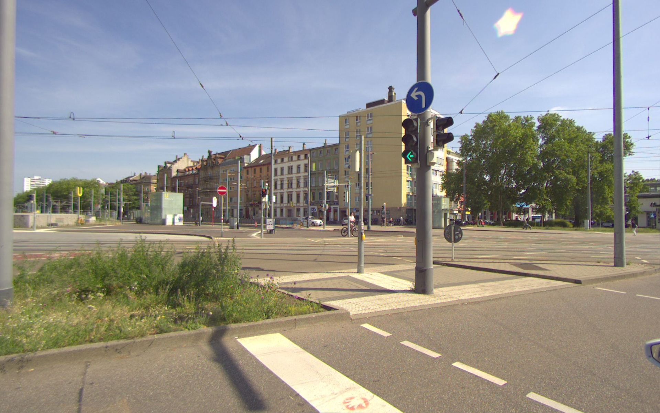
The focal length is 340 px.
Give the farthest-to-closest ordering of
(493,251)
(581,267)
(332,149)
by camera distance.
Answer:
(332,149) → (493,251) → (581,267)

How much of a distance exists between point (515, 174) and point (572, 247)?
46259 mm

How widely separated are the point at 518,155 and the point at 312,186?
42.6 m

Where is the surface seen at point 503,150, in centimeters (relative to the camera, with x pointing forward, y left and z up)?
(5454, -2754, 907)

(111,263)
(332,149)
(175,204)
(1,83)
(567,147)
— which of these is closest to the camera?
(1,83)

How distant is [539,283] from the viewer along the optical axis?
718 cm

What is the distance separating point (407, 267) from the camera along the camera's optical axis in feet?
30.8

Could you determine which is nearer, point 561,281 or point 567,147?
point 561,281

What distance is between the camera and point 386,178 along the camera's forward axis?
65.7 m

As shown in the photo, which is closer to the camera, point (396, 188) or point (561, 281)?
point (561, 281)

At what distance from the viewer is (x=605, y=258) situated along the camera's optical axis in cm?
1178

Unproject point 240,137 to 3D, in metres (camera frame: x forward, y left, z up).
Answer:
(18.50, 5.02, 3.75)

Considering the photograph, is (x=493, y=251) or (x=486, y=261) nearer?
(x=486, y=261)

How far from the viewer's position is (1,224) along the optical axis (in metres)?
4.44

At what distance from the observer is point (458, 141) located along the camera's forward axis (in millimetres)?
66828

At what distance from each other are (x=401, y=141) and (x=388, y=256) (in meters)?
6.48

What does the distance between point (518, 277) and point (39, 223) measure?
43295 millimetres

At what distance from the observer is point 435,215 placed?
47043 mm

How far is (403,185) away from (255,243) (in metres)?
51.4

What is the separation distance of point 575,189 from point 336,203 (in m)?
44.4

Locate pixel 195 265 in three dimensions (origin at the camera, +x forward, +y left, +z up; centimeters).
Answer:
(650, 263, -104)

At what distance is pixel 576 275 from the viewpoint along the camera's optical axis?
7.75 meters

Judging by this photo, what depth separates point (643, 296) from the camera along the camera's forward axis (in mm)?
6336
